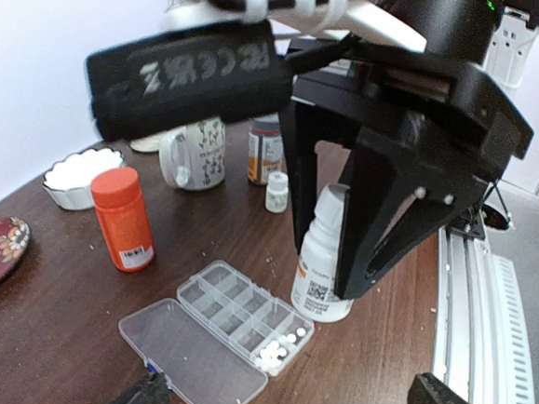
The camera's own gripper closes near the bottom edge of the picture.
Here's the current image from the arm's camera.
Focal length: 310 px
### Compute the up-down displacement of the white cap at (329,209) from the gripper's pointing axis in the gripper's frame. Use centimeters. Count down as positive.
-4.3

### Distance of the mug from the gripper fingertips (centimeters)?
38.2

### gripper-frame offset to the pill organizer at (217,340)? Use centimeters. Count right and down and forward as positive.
(-6.5, 11.1, 13.9)

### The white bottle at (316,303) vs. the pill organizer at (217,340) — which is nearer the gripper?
white bottle

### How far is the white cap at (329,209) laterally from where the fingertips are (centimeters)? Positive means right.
1.6

